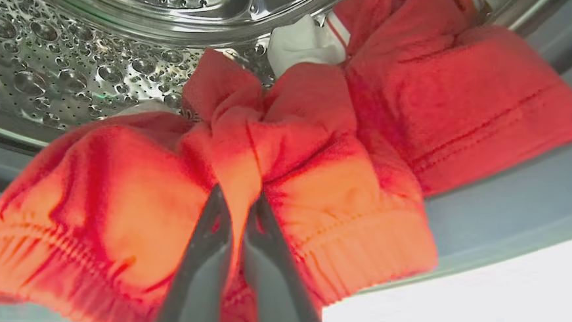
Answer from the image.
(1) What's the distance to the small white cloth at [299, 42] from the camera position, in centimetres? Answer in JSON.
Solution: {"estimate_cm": 34.6}
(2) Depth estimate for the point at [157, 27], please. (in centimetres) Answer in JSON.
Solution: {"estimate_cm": 38.3}
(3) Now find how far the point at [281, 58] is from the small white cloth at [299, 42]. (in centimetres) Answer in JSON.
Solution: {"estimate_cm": 2.6}
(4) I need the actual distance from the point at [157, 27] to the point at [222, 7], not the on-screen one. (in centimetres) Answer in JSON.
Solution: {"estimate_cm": 8.5}
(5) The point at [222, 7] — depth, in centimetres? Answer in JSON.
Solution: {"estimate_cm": 39.2}
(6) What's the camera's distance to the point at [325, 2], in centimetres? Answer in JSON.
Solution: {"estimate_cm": 38.0}
